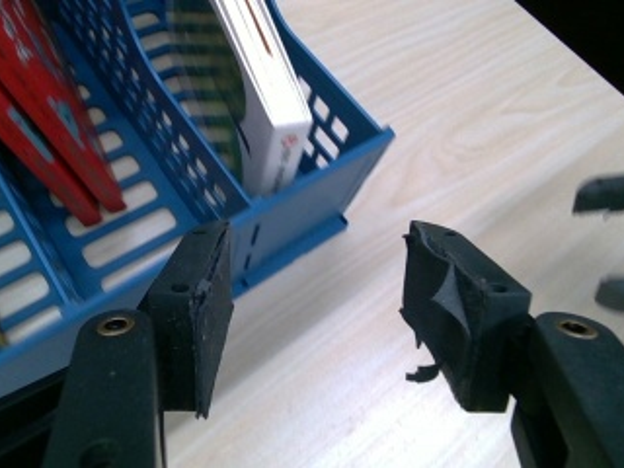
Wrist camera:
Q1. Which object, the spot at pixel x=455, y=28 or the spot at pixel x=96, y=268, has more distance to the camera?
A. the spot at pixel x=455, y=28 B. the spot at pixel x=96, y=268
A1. A.

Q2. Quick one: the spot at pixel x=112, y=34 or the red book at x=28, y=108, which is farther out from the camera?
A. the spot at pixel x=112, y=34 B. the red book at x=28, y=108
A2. A.

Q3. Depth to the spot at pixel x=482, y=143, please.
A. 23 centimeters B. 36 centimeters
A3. B.

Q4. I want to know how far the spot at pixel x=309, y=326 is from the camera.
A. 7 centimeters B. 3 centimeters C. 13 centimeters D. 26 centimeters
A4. D.

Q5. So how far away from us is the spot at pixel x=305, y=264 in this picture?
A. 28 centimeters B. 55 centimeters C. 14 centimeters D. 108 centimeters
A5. A.

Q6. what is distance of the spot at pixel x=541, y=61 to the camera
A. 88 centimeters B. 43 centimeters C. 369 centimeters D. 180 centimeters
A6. B.

